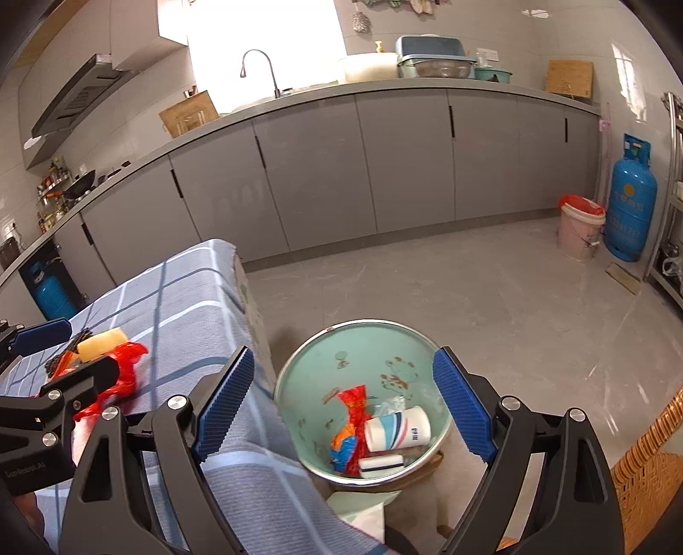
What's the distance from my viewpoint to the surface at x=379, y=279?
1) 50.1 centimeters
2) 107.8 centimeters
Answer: 2)
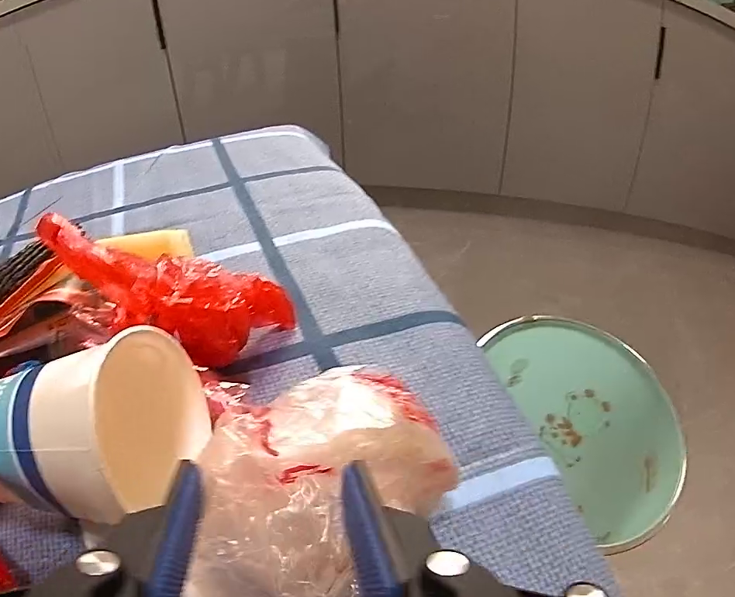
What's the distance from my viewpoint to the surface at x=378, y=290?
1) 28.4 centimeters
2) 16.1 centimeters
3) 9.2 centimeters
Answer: 1)
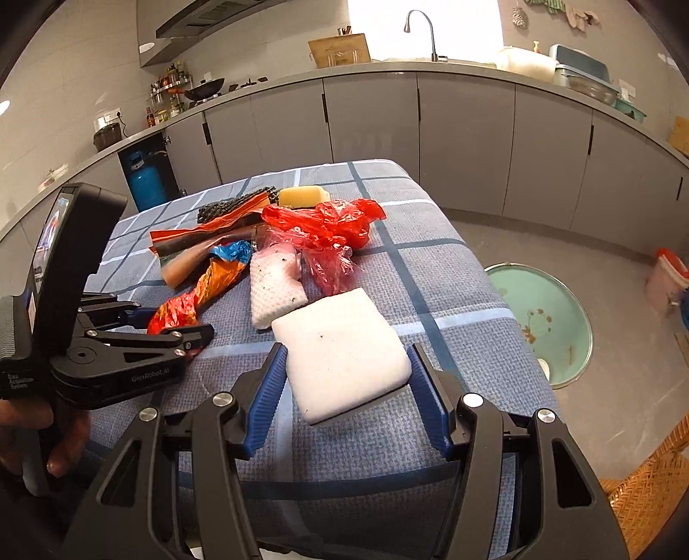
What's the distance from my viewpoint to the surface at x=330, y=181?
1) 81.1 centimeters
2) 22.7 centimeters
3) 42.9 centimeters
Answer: 3)
